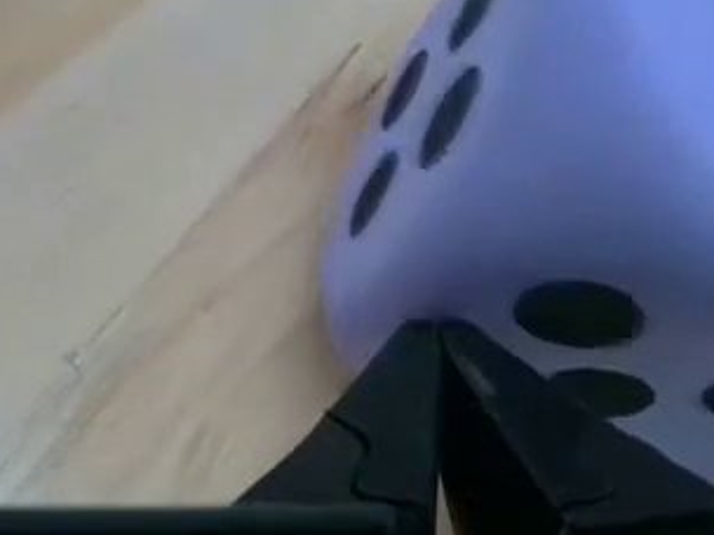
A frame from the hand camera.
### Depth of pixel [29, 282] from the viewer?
Approx. 13.9 cm.

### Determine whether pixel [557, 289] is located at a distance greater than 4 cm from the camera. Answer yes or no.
Yes.

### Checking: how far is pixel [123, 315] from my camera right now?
Approx. 14.2 cm.

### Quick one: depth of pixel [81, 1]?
Approx. 16.9 cm.

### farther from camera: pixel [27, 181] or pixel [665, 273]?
Pixel [27, 181].

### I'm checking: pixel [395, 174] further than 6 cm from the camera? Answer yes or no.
Yes.

